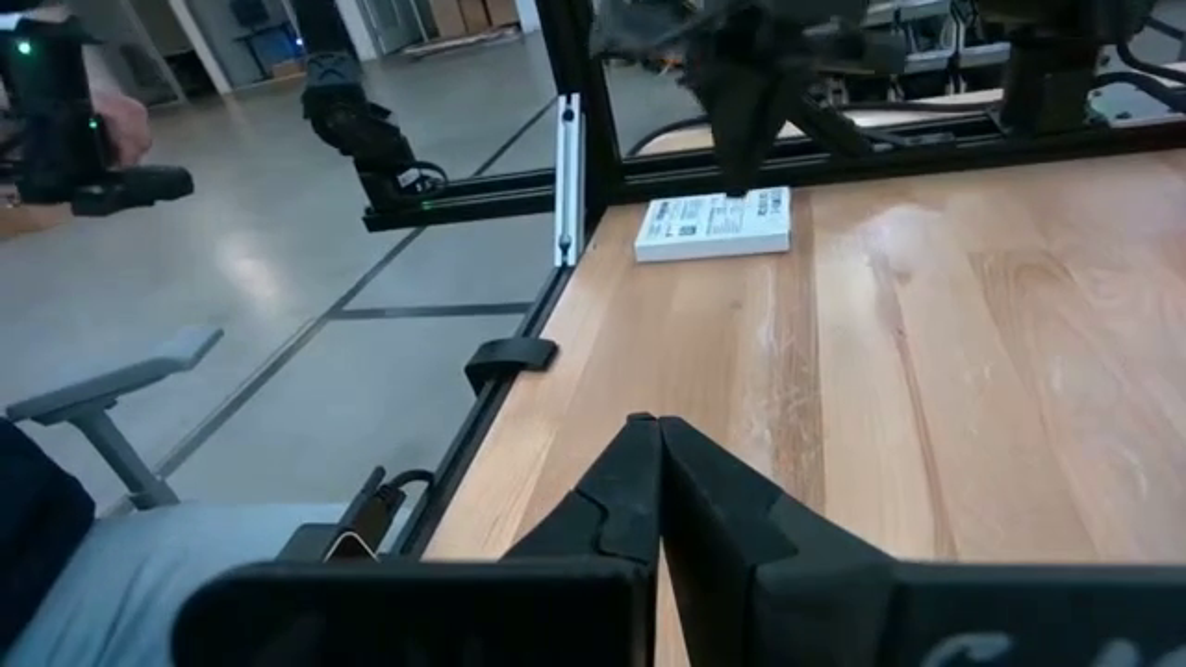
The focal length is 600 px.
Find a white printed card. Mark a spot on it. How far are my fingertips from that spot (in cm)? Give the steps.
Where the fingertips would meet: pixel (653, 439), depth ≈ 10.9 cm
White printed card: pixel (714, 221), depth ≈ 46.7 cm
Forward = object depth - fingertip depth = 46.7 - 10.9 = 35.8 cm
Right of the fingertips ≈ 8.2 cm
Down from the fingertips ≈ -10.8 cm
Total distance = √(forward² + right² + down²) = √(35.8² + 8.2² + (-10.8)²) = 38.3 cm
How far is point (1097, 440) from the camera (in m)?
0.258
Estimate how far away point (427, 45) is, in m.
5.829
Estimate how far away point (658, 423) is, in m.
0.101
